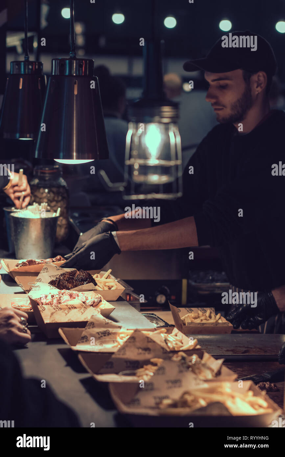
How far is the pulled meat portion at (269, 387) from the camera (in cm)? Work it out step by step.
Endpoints: (258, 387), (277, 386)
Physical size ~ 5.8 cm
Apparent size = sqrt((277 - 258)**2 + (387 - 386)**2) = 19 px
Focal length ~ 540 px
Distance from the camera = focal length * physical size / apparent size = 540 * 5.8 / 19 = 164.8 cm
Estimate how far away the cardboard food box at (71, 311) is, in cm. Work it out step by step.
Endpoints: (31, 307), (114, 307)
Physical size ~ 25.9 cm
Apparent size = 114 - 31 = 83 px
Distance from the camera = focal length * physical size / apparent size = 540 * 25.9 / 83 = 168.5 cm
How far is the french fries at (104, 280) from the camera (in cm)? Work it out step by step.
Endpoints: (95, 288), (115, 281)
Physical size ~ 8.4 cm
Apparent size = sqrt((115 - 95)**2 + (288 - 281)**2) = 21 px
Distance from the camera = focal length * physical size / apparent size = 540 * 8.4 / 21 = 216.0 cm
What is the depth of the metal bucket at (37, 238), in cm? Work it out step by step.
Endpoints: (46, 211), (45, 259)
Physical size ~ 23.0 cm
Apparent size = sqrt((46 - 45)**2 + (259 - 211)**2) = 48 px
Distance from the camera = focal length * physical size / apparent size = 540 * 23.0 / 48 = 258.8 cm
